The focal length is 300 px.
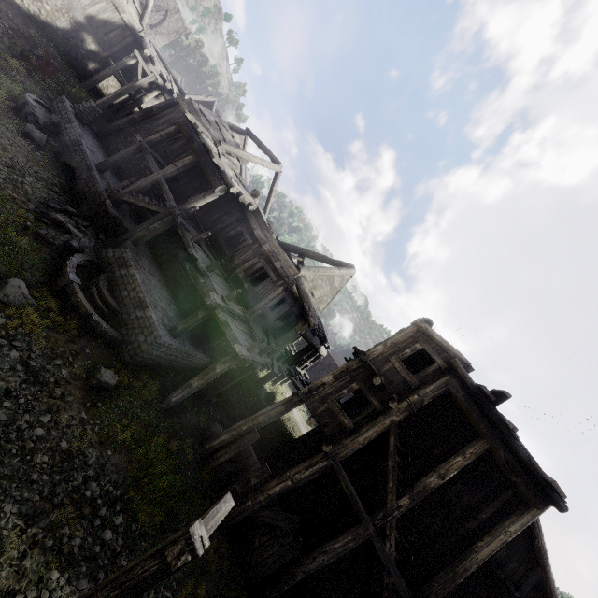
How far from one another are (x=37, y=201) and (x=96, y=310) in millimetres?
5277

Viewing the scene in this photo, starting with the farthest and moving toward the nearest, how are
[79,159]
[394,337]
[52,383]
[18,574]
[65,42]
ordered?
[65,42] → [79,159] → [394,337] → [52,383] → [18,574]

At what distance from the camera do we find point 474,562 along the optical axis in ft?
29.8

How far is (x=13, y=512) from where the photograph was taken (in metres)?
5.71

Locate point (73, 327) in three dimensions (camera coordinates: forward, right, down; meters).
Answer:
(9.14, -6.90, 0.87)

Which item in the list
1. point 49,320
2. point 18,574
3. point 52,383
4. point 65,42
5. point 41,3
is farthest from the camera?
point 65,42

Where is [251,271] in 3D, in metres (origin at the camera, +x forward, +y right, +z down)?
(14.05, -2.22, -1.30)

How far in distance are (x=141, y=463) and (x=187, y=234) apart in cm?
834

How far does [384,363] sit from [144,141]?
1500 centimetres

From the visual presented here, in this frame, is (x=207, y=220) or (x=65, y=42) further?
(x=65, y=42)

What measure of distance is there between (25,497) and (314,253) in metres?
14.6

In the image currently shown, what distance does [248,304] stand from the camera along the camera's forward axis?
538 inches

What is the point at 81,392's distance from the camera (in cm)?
831

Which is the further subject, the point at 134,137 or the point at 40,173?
the point at 134,137

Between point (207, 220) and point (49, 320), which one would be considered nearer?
point (49, 320)

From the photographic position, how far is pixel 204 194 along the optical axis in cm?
1306

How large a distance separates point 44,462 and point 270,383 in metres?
14.0

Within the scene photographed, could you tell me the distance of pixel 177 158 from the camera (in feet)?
55.7

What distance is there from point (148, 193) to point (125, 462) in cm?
1354

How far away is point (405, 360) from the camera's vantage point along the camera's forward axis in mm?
16438

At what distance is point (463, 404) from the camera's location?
1036 cm

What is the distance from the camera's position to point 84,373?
874 cm

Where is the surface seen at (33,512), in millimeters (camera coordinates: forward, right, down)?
(5973, -5310, 4265)
